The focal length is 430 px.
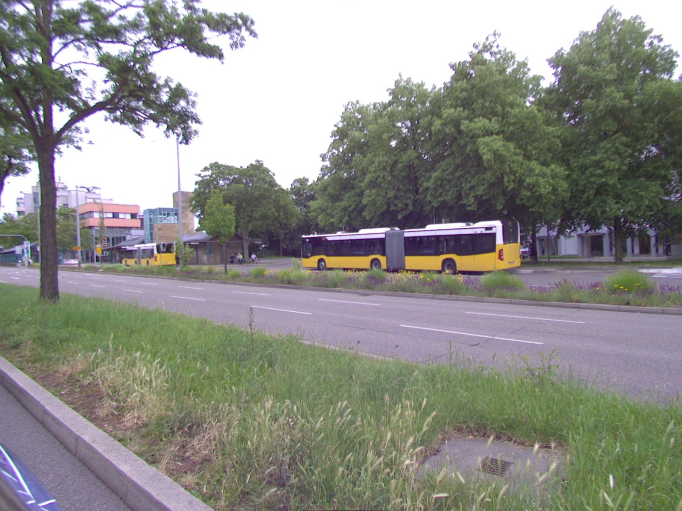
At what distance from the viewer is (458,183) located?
89.8 ft

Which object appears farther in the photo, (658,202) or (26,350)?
(658,202)

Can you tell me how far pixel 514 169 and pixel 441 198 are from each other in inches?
199

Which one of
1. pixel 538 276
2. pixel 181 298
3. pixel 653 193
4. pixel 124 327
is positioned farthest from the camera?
pixel 653 193

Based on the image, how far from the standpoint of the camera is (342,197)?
38718 mm

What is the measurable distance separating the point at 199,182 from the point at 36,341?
48.1 metres

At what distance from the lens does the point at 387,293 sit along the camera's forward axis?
56.8 feet

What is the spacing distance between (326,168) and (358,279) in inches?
843

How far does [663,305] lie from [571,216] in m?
19.1

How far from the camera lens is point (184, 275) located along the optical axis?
31.7 meters

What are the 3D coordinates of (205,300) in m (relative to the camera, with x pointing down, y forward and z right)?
(1.63, 15.95, -5.03)

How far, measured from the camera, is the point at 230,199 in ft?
174

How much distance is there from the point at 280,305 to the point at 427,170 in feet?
72.6

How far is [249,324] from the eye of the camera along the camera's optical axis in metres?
9.77

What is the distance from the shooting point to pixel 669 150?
2517 centimetres

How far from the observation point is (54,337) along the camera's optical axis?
655 cm

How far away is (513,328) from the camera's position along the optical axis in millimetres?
8791

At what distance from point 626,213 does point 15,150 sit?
30.3m

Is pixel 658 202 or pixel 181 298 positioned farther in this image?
pixel 658 202

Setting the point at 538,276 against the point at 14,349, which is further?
the point at 538,276

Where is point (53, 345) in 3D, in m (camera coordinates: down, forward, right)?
(1.31, 6.44, -4.30)

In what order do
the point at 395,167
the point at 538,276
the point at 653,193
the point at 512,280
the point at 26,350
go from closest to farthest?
the point at 26,350 < the point at 512,280 < the point at 538,276 < the point at 653,193 < the point at 395,167

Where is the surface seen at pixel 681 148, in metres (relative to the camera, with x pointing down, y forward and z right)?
(-6.00, 24.19, 19.71)
